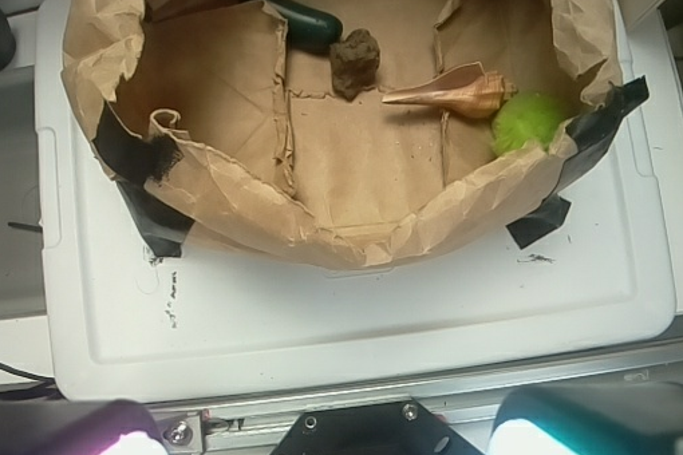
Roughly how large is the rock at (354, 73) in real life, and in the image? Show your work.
Physical size ≈ 4.0 cm
Endpoints: (354, 31), (354, 98)
Size in pixels = 98 − 31 = 67 px
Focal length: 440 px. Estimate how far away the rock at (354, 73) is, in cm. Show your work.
Distance = focal length × physical size ÷ size in pixels = 440 × 4.0 ÷ 67 = 26.3 cm
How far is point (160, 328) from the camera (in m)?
0.287
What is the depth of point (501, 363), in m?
0.279
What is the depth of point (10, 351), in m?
0.305
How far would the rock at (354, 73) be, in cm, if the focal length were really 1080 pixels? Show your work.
Distance = focal length × physical size ÷ size in pixels = 1080 × 4.0 ÷ 67 = 64.5 cm
